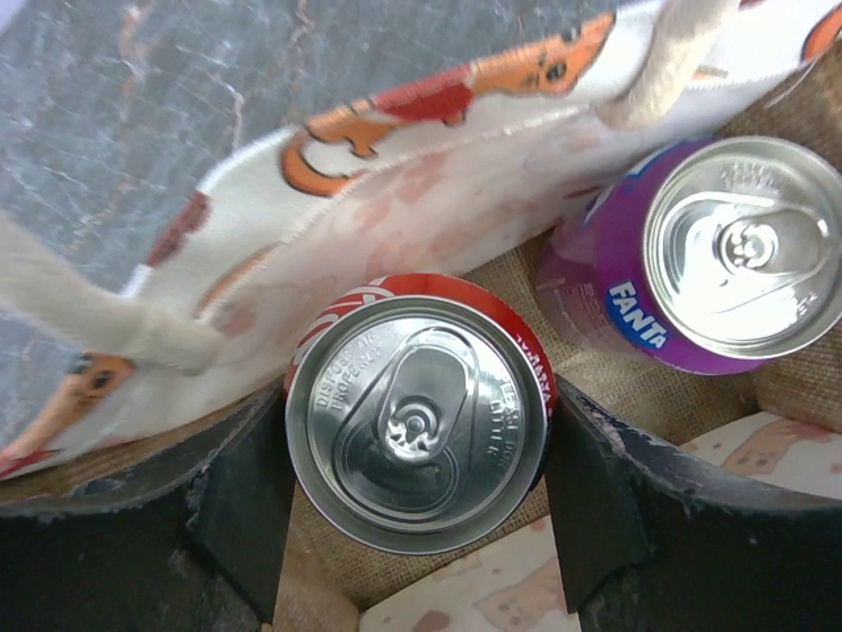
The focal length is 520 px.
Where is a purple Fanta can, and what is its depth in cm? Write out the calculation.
Position in the image: (700, 263)
Edge pixels: (689, 141), (689, 370)
Apparent span = 370 - 141 = 229 px
Real span ≈ 5.9 cm
Depth = focal length × real span / apparent span = 520 × 5.9 / 229 = 13.4 cm
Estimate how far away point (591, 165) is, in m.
0.15
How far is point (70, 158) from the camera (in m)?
0.24
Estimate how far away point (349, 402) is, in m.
0.11
